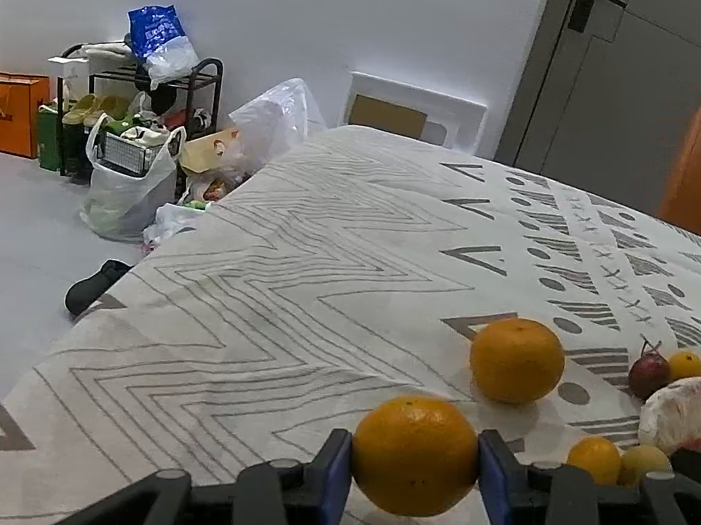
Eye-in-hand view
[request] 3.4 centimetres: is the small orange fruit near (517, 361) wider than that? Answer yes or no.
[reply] Yes.
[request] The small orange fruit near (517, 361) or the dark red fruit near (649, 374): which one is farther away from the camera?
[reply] The dark red fruit.
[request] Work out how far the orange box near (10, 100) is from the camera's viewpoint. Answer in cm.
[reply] Roughly 155.4 centimetres.
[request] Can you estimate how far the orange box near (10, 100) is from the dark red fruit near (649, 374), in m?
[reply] Roughly 2.474 metres.
